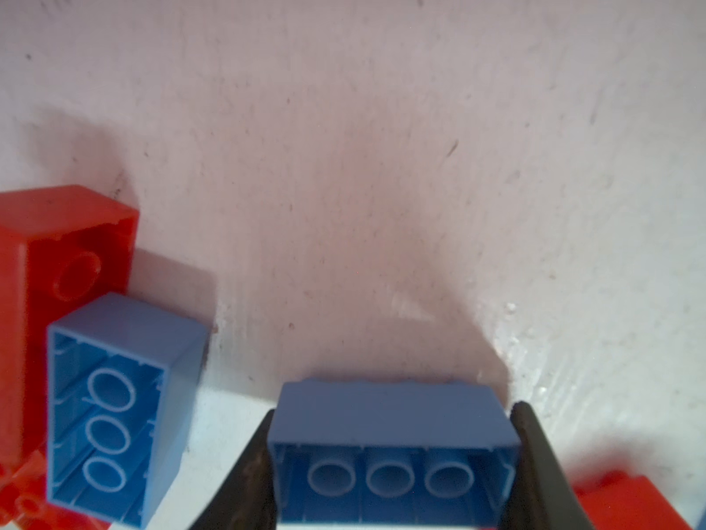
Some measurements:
viewer distance to pixel <503, 369> (m) = 0.097
depth of pixel <410, 247> (m) = 0.086
viewer distance to pixel <242, 276> (m) = 0.091
pixel <242, 266> z distance from camera (m) = 0.090
distance from pixel <251, 216> to pixel <503, 369> (m) = 0.090
